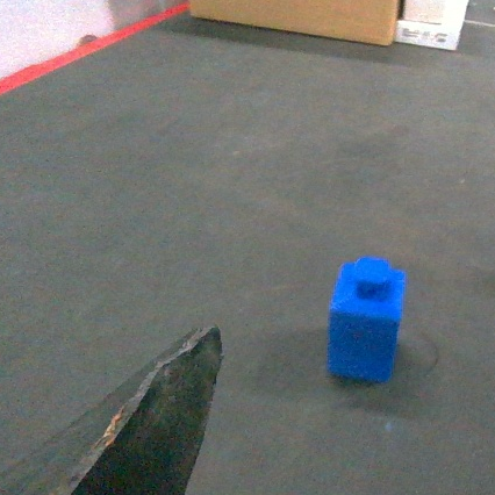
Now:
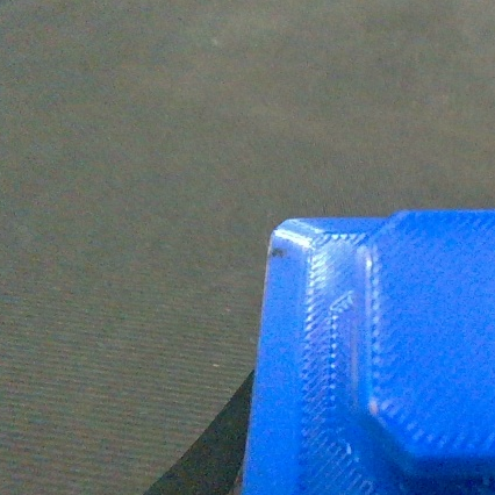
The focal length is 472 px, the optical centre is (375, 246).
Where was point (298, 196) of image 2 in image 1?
[284, 253]
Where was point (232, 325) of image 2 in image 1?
[244, 317]
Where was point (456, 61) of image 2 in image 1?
[390, 179]
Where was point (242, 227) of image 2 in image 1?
[250, 267]
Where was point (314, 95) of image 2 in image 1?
[297, 194]
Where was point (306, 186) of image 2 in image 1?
[289, 247]
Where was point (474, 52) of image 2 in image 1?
[403, 175]
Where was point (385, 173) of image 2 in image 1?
[337, 244]
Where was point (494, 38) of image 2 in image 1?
[417, 167]
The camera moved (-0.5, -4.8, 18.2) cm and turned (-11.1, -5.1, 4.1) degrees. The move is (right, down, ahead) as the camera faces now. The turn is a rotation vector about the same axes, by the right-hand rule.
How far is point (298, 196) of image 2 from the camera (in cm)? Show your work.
In image 1: (284, 253)
Lens distortion: small
Without the rotation = (284, 253) rotated by (11.1, 5.1, -4.1) degrees = (323, 166)
Parallax in y = 166 - 196 = -30 px
Pixels from centre = 166 - 246 = -80 px
Depth = (focal length * move down - pixels from centre * move ahead) / parallax = (472 * (-4.8) - (-80) * 18.2) / (-30) = (-2265.6 - (-1456)) / (-30) = -809.6 / (-30) = 27.0 cm
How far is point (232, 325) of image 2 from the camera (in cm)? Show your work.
In image 1: (244, 317)
Lens distortion: small
Without the rotation = (244, 317) rotated by (11.1, 5.1, -4.1) degrees = (292, 232)
Parallax in y = 232 - 325 = -93 px
Pixels from centre = 232 - 246 = -14 px
Depth = (focal length * move down - pixels from centre * move ahead) / parallax = (472 * (-4.8) - (-14) * 18.2) / (-93) = (-2265.6 - (-254.8)) / (-93) = -2010.8 / (-93) = 21.6 cm
